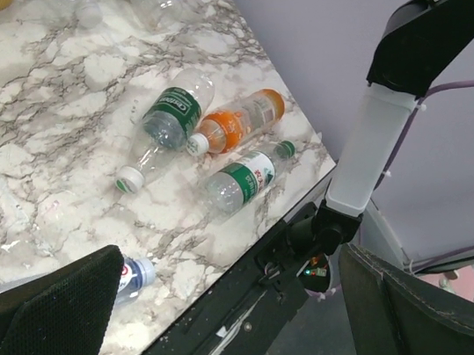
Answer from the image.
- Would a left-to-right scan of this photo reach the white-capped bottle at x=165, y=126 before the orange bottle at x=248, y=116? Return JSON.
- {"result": "yes"}
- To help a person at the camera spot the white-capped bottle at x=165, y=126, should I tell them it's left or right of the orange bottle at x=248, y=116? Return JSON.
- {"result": "left"}
